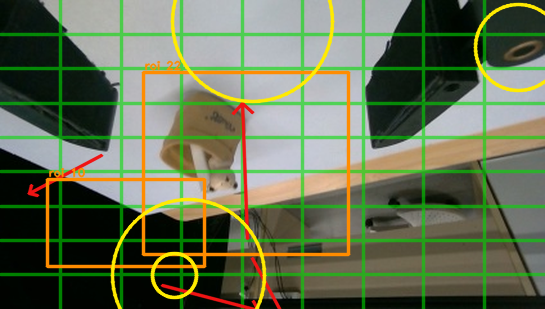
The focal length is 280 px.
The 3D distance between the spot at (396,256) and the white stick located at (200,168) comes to 123.7 cm.
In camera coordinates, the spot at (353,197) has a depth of 175.2 cm.
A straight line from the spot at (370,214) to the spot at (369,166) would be 161.4 cm long.
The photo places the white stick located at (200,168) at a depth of 31.6 cm.
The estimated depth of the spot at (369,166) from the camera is 44.7 cm.
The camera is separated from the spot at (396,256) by 126.8 cm.
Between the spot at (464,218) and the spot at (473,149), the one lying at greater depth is the spot at (464,218).
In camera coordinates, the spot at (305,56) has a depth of 27.2 cm.
